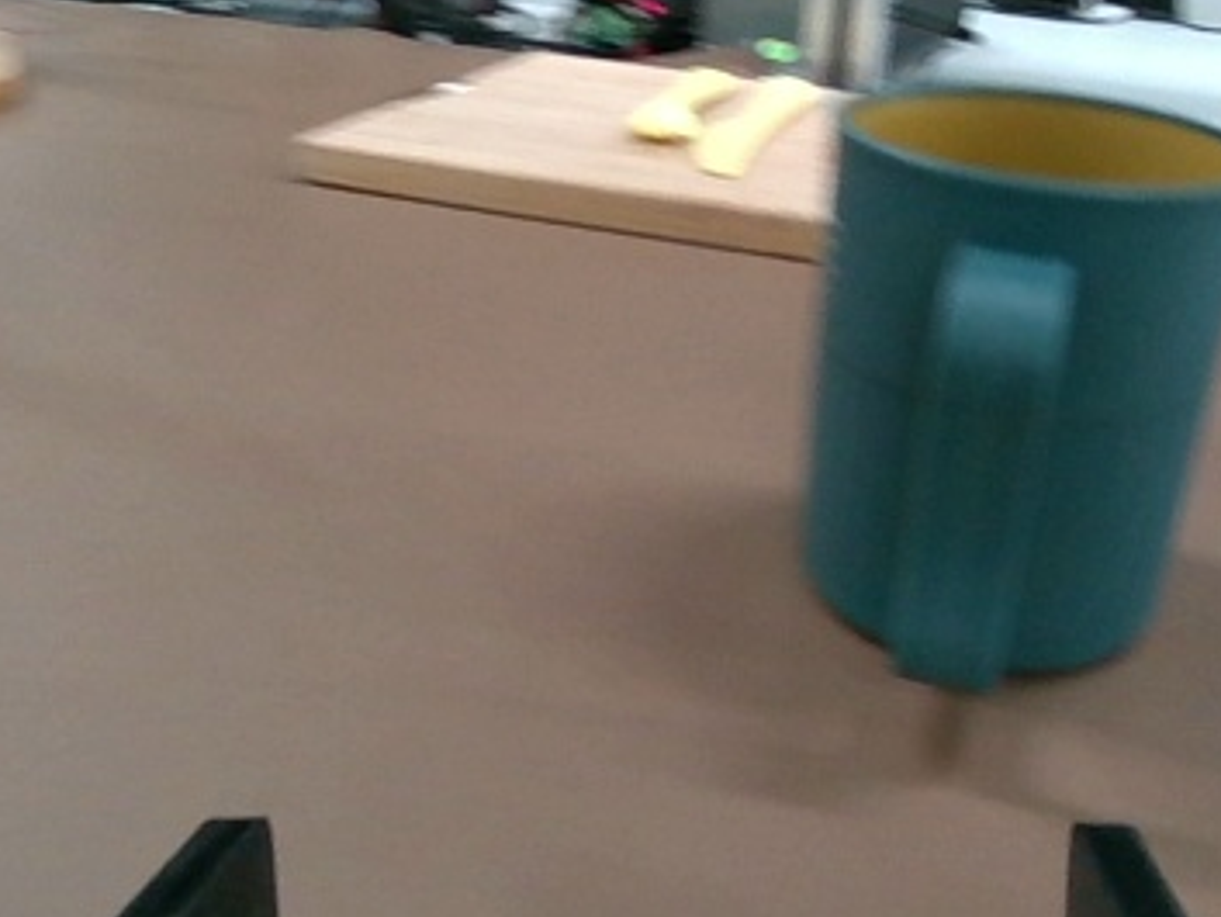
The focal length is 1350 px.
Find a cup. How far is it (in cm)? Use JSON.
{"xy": [1035, 396], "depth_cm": 20.7}
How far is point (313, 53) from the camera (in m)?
0.764
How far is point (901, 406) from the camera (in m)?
0.238
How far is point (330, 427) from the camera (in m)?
0.328
